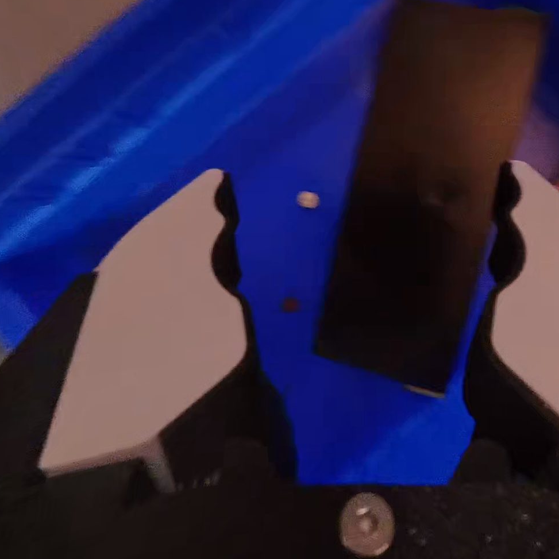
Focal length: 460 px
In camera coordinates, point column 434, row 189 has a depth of 214 mm.
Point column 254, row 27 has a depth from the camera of 166 mm.
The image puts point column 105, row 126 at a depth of 169 mm.
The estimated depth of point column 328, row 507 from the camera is 55 mm.
